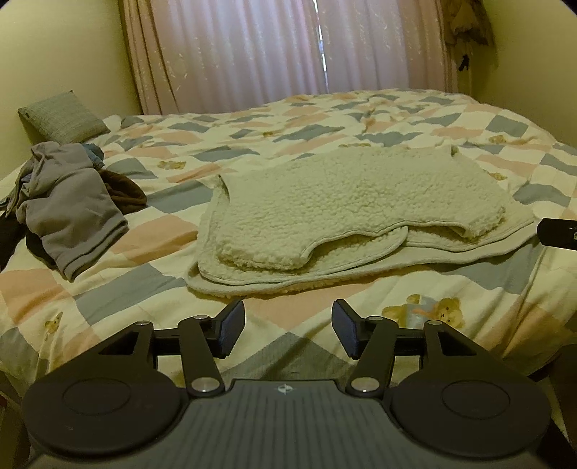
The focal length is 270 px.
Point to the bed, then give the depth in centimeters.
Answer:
(144, 231), 40.1 centimeters

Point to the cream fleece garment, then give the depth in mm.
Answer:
[346, 209], 309 mm

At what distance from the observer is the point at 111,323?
0.794 ft

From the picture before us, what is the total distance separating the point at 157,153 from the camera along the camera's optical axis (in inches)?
26.72

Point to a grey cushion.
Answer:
(63, 117)

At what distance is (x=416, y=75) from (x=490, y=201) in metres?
2.078

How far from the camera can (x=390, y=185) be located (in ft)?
1.098

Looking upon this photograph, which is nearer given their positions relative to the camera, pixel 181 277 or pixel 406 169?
pixel 181 277

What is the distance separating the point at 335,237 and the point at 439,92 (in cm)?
149.4

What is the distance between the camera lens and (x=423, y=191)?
0.319 meters

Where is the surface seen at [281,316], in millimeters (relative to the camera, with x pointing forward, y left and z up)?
(236, 4, -66)

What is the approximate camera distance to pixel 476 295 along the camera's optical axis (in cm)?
20.6

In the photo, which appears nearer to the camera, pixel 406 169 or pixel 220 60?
pixel 406 169

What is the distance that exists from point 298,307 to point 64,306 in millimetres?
329

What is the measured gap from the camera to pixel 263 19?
1.465m

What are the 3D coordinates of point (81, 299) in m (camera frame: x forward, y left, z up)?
(0.289, 0.283, -0.078)

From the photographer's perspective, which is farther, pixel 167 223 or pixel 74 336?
pixel 167 223

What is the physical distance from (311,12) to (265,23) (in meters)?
0.357

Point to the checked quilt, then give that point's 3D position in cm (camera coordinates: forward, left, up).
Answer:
[469, 285], at (21.6, -17.8, -4.1)

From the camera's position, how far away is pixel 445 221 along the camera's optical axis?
0.885 feet

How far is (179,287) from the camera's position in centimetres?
28.4
